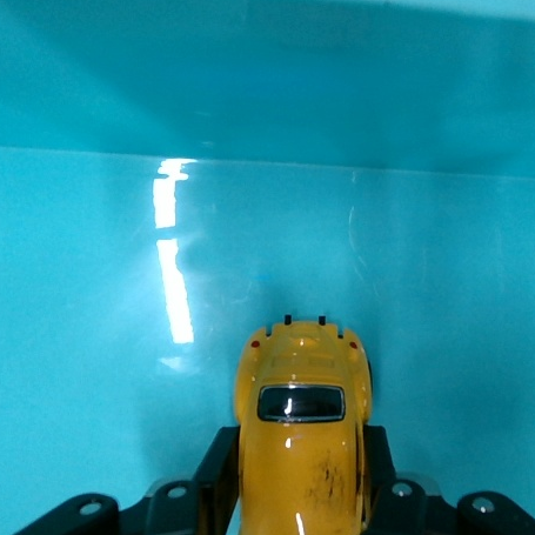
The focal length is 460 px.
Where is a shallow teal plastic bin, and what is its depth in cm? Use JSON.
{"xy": [455, 174], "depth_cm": 18.0}
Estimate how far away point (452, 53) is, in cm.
9.0
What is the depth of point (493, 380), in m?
0.191
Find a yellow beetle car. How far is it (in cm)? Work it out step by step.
Position in the image: (303, 392)
Edges: (240, 435), (362, 435)
Apparent size = 362 - 240 = 122 px
Actual size ≈ 3.7 cm
Distance = focal length * actual size / apparent size = 460 * 3.7 / 122 = 14.0 cm
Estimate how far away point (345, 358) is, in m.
0.154
